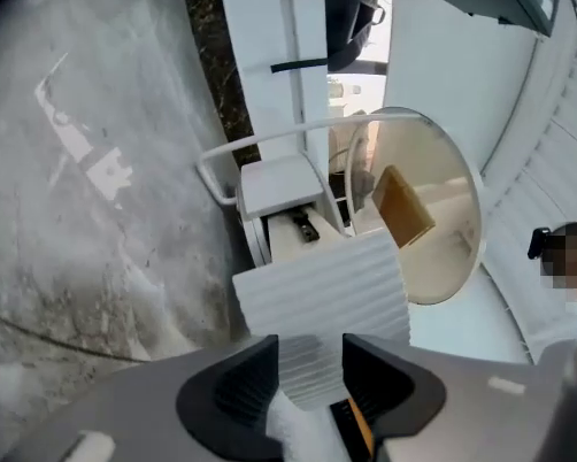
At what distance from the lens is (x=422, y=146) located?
309 mm

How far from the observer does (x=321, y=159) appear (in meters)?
0.81

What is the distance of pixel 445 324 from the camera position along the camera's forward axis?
1418 millimetres

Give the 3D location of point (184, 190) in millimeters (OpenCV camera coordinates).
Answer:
(-148, -60, 235)

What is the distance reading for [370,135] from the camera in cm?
49.4

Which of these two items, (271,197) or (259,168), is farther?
(259,168)

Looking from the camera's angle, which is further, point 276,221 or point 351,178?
point 351,178

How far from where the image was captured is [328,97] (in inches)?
23.06

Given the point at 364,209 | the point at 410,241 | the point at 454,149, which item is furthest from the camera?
the point at 364,209

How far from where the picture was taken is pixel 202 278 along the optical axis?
21.9 centimetres

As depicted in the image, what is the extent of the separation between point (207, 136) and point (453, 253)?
26.65 inches

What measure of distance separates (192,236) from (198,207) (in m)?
0.06

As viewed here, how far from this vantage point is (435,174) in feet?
1.02

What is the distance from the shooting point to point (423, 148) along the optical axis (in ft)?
1.02

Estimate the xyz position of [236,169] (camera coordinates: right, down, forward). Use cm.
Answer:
(-21.0, -24.5, 68.3)

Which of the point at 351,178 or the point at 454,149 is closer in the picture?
the point at 454,149

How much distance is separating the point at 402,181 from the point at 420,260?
0.824 feet

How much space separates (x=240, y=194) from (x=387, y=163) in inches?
17.62

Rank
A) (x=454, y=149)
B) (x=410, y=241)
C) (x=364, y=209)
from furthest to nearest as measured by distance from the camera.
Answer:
(x=364, y=209), (x=410, y=241), (x=454, y=149)

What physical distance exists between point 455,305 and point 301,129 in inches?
104.71

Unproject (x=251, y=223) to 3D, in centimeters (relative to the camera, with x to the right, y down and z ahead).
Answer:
(-6.5, -1.3, 30.6)

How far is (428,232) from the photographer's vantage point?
16.54 inches

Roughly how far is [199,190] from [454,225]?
1.760 feet
